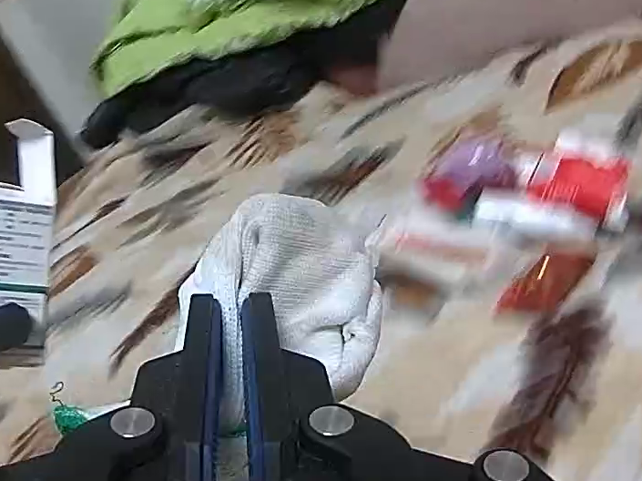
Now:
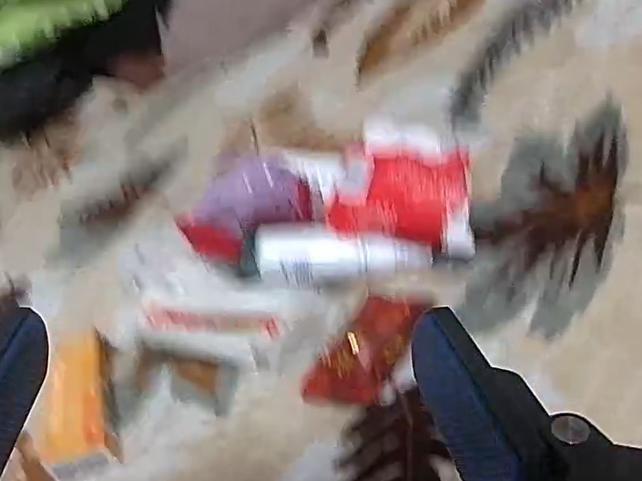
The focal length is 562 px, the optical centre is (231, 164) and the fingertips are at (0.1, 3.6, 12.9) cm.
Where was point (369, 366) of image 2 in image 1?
[548, 290]
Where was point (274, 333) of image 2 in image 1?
[481, 265]
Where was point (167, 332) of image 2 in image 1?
[405, 255]
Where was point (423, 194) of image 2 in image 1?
[595, 186]
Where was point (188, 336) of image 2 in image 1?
[419, 260]
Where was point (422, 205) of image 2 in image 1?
[594, 193]
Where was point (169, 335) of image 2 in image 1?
[406, 257]
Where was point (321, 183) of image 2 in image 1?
[524, 168]
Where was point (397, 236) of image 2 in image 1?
[574, 210]
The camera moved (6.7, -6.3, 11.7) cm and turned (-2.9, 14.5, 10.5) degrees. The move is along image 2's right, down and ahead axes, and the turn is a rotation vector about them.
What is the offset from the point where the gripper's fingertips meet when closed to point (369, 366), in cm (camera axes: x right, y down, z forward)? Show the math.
Match in image 1: (548, 290)
Lens distortion: significant, but it mostly cancels in the depth
Corrected for the turn = (548, 290) rotated by (2.9, -14.5, -10.5) degrees = (393, 208)
Shift in y = 208 - 366 = -158 px
Pixels from centre = 208 - 164 = 44 px
Depth = (focal length * move down - pixels from centre * move ahead) / shift = (562 * (-6.3) - 44 * 11.7) / (-158) = (-3540.6 - 514.8) / (-158) = -4055.4 / (-158) = 25.7 cm
Right of the camera: about 6.7 cm
Down from the camera: about 9.9 cm
From the fingertips = (right, down, depth) - fingertips = (6.7, 9.9, 25.7) - (0.1, 3.6, 12.9) = (6.6, 6.3, 12.8) cm
Between the fingers? no
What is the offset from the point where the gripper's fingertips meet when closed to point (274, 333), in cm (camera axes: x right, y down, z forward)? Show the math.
Match in image 1: (481, 265)
Lens distortion: significant, but it mostly cancels in the depth
Corrected for the turn = (481, 265) rotated by (2.9, -14.5, -10.5) degrees = (335, 198)
Shift in y = 198 - 333 = -135 px
Pixels from centre = 198 - 164 = 34 px
Depth = (focal length * move down - pixels from centre * move ahead) / shift = (562 * (-6.3) - 34 * 11.7) / (-135) = (-3540.6 - 397.8) / (-135) = -3938.4 / (-135) = 29.2 cm
Right of the camera: about 2.3 cm
Down from the camera: about 9.1 cm
From the fingertips = (right, down, depth) - fingertips = (2.3, 9.1, 29.2) - (0.1, 3.6, 12.9) = (2.2, 5.5, 16.3) cm
Between the fingers? no
